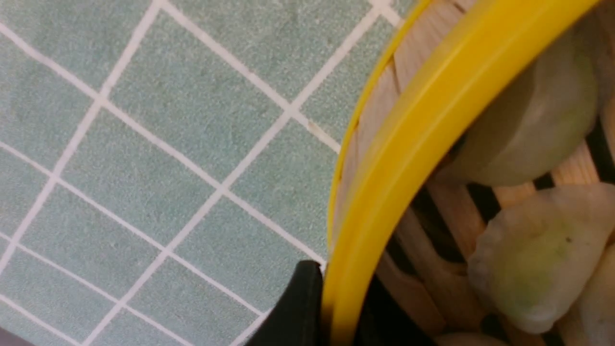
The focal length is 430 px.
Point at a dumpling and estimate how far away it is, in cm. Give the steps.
Pixel: (533, 259)
Edge pixels: (497, 311), (588, 184)
Apparent span = sqrt((588 - 497)**2 + (311 - 184)**2) = 156 px
Actual span ~ 3.7 cm
Distance from the camera = focal length * actual span / apparent span = 430 * 3.7 / 156 = 10.2 cm
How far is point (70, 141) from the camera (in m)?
0.149
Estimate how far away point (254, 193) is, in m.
0.148
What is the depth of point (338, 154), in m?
0.135
